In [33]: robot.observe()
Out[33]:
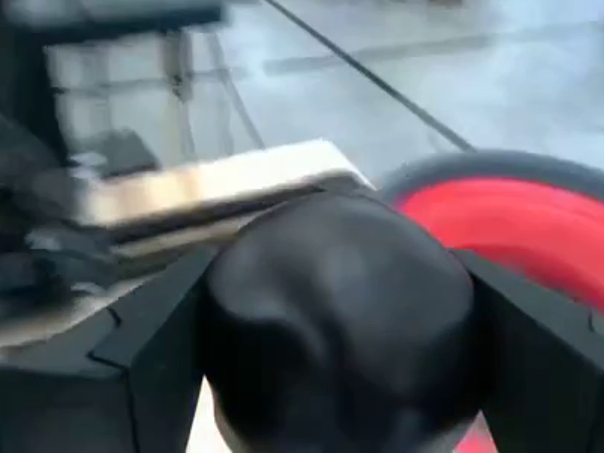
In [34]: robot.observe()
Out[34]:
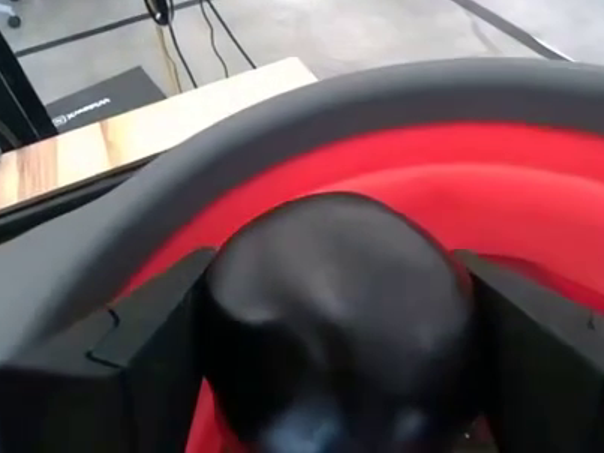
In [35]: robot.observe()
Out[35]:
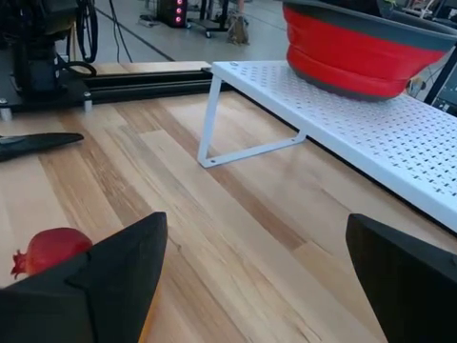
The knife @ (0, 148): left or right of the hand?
left
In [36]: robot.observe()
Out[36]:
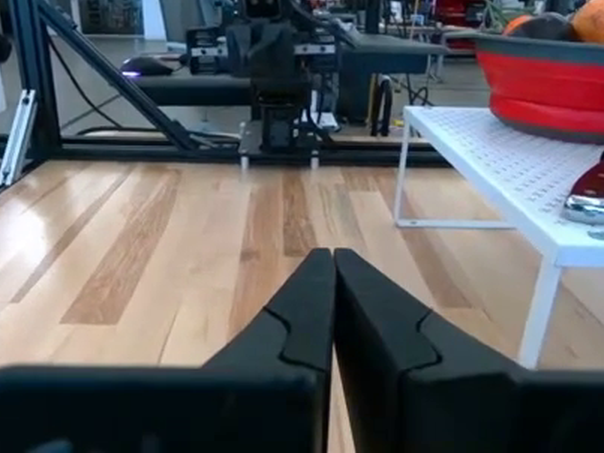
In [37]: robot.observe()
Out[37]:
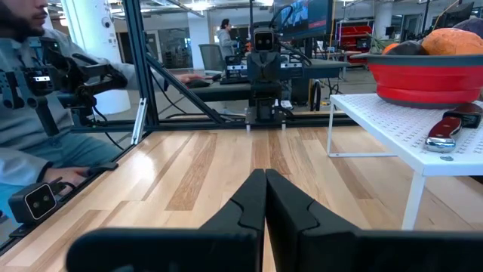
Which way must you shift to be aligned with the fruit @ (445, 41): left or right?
right
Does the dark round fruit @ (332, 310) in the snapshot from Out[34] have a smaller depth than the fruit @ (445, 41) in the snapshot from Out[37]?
yes
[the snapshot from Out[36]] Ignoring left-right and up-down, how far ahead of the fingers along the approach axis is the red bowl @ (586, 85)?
11.1 in
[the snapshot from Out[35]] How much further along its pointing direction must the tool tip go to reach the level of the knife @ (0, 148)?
9.1 in
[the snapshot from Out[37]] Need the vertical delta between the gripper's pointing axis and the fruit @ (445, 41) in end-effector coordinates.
up by 2.5 in
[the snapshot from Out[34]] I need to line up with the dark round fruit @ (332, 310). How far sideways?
left by 0.1 in
